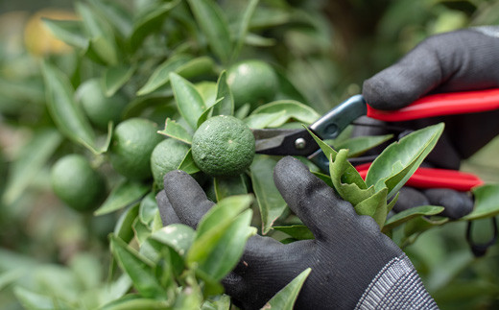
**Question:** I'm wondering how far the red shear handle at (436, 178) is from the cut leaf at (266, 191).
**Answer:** Approximately 123 mm

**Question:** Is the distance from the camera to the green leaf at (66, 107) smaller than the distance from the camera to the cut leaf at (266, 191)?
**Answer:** No

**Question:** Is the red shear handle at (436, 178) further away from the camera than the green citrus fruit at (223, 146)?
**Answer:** Yes

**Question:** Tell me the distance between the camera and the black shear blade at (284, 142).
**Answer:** Approximately 434 mm

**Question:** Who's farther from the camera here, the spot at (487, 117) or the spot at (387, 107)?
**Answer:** The spot at (487, 117)

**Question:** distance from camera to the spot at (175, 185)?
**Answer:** Approximately 400 mm

